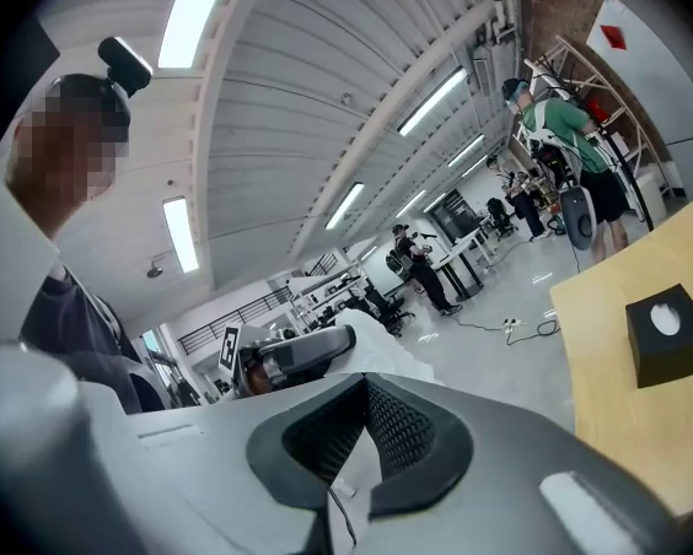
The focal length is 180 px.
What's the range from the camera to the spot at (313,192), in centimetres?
289.8 cm
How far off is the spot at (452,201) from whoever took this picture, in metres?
4.231 m
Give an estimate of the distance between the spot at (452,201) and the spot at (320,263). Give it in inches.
159.9 in
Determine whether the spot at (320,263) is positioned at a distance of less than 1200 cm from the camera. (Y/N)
Y
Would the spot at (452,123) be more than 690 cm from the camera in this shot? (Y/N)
N
